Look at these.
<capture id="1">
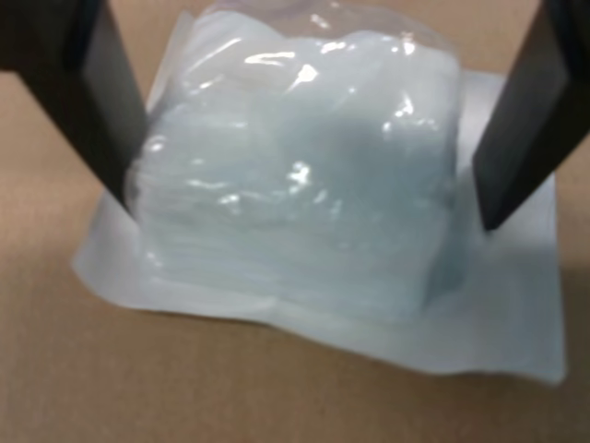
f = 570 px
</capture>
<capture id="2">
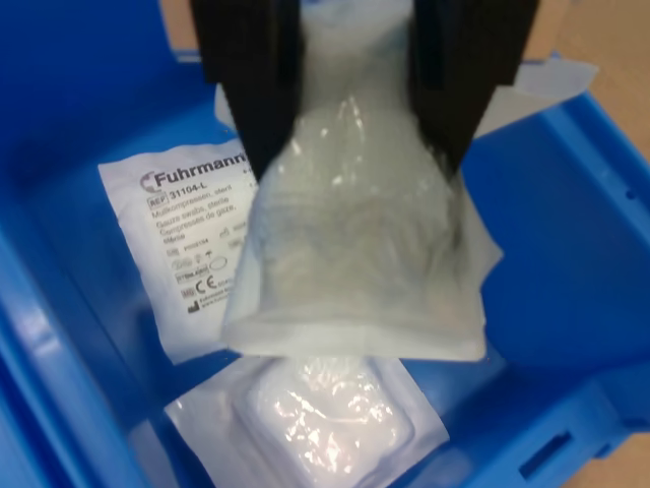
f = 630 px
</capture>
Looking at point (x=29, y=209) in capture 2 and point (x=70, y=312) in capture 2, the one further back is point (x=29, y=209) in capture 2.
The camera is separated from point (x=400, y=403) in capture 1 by 0.10 meters.
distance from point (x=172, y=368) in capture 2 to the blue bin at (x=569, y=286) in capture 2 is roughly 0.15 meters
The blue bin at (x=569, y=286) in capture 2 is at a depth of 0.19 meters.
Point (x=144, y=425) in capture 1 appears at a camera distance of 0.10 meters.
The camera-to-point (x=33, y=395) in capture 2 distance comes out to 0.14 meters.
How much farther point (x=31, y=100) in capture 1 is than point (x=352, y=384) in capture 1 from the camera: 0.03 meters.
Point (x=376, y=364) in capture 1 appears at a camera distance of 0.10 meters.
